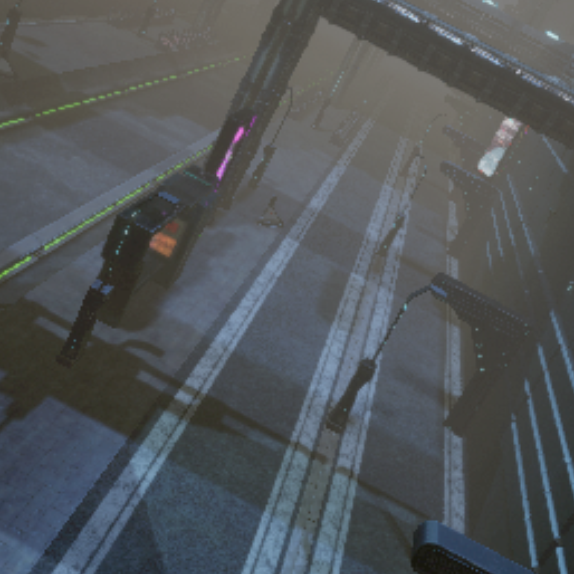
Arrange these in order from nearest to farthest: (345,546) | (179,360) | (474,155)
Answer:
(345,546)
(179,360)
(474,155)

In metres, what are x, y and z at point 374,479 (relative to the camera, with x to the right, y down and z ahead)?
(2.68, 5.46, 22.08)

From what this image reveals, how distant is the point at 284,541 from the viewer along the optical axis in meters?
18.7

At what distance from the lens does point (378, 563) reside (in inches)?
763

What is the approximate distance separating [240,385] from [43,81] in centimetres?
2314

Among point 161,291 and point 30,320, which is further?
point 161,291

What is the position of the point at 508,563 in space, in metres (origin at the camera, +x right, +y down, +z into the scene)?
(4.01, 4.80, 13.36)

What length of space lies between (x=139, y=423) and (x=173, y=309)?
574 cm

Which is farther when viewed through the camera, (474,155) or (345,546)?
(474,155)

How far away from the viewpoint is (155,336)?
2324 centimetres

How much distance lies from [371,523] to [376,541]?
0.57 m

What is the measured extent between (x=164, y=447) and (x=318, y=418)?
5.63 m

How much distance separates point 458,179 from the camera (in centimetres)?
4008

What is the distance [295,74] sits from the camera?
2873 inches

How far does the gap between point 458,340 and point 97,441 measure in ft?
61.4

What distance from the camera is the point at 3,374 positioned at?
19261 millimetres

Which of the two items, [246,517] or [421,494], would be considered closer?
[246,517]

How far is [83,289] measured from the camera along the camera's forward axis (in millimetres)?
23651

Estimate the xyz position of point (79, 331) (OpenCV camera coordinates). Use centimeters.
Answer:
(-538, 99, 1991)

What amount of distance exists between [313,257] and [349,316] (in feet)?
14.3

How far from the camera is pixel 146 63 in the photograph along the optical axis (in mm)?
49442

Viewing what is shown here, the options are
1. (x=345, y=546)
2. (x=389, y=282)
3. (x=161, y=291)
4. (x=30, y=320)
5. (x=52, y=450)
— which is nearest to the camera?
(x=52, y=450)

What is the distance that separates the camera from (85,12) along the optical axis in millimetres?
52292
